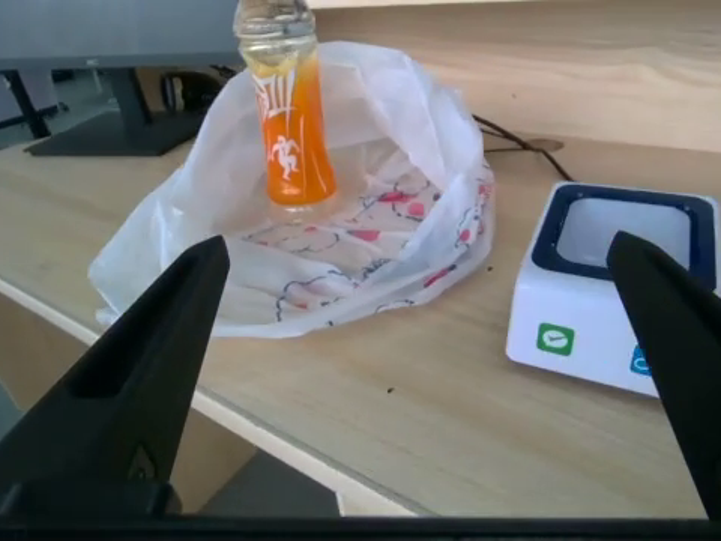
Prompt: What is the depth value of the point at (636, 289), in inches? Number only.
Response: 4.2

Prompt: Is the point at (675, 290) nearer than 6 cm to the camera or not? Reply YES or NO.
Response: NO

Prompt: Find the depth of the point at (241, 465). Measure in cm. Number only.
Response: 135.9

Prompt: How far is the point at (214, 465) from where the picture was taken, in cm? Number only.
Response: 129.6

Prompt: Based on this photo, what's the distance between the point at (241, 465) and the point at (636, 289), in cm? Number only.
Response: 141.4

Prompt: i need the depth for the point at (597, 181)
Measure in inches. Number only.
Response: 19.3

